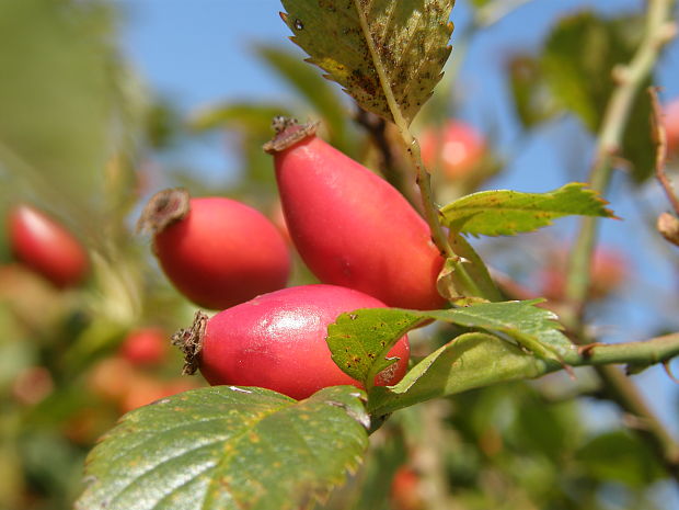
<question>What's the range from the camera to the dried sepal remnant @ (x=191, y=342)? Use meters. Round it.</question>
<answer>Close to 0.11 m.</answer>
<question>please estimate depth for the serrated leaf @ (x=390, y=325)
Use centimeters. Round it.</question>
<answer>The serrated leaf @ (x=390, y=325) sits about 10 cm away.</answer>
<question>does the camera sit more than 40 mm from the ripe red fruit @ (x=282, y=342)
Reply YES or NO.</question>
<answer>YES</answer>
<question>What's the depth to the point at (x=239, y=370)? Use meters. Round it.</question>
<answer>Estimated at 0.11 m.</answer>
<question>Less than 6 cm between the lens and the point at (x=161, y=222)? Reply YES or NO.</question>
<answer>NO</answer>
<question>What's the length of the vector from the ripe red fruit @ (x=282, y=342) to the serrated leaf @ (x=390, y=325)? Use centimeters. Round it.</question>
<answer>Around 1 cm.</answer>
